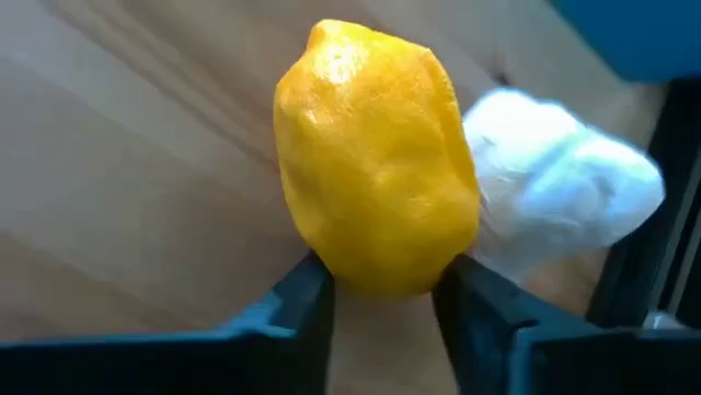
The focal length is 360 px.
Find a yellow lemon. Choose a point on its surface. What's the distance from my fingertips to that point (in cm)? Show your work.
Where the fingertips would meet: at (391, 260), depth ≈ 10.9 cm
Yellow lemon: at (378, 168), depth ≈ 7.3 cm
Ahead = object depth - fingertip depth = 7.3 - 10.9 = -3.6 cm
Right of the fingertips ≈ -0.6 cm
Down from the fingertips ≈ -2.5 cm
Distance = sqrt(ahead^2 + right^2 + down^2) = sqrt((-3.6)^2 + (-0.6)^2 + (-2.5)^2) = 4.4 cm
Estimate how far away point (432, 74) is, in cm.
7.8
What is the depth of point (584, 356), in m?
0.046
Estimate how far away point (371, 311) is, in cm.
12.6
